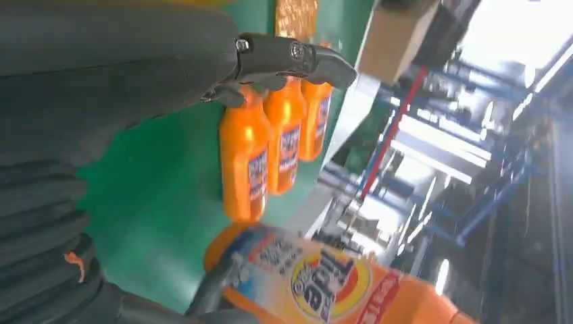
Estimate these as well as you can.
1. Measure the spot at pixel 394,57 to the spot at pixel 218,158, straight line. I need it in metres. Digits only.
0.641
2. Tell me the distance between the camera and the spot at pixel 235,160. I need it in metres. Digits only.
0.423
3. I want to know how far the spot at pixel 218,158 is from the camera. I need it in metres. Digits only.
0.462
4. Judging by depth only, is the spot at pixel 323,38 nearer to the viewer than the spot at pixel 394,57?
yes
